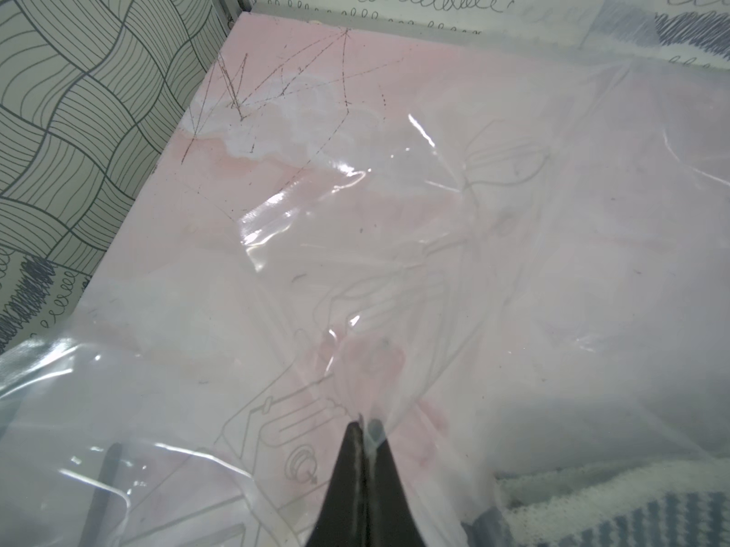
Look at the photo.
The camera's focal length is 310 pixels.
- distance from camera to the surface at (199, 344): 23.4 cm
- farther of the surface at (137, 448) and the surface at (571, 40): the surface at (571, 40)
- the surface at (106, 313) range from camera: 24.9 cm
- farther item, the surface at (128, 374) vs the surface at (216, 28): the surface at (216, 28)
